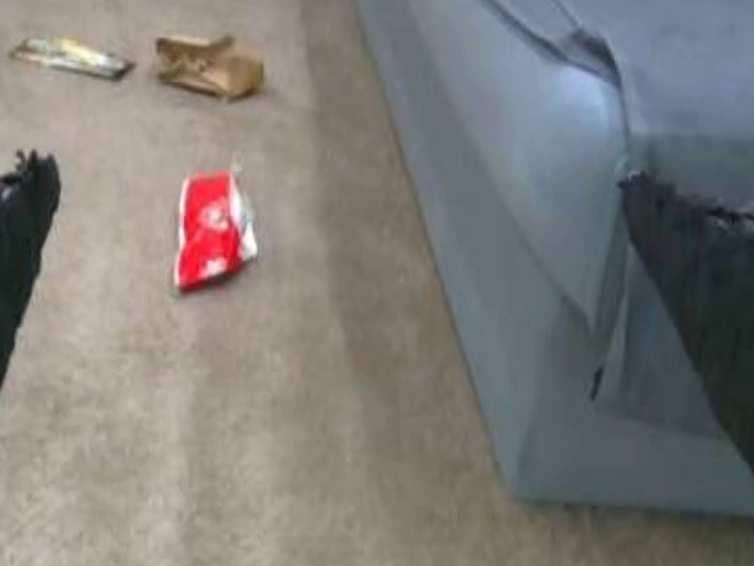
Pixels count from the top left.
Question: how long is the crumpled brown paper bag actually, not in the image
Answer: 0.176 m

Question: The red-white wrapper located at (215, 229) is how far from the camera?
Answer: 0.807 m

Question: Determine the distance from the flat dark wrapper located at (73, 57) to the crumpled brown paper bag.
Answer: 0.253 m

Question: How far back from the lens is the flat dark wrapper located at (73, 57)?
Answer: 1.183 m

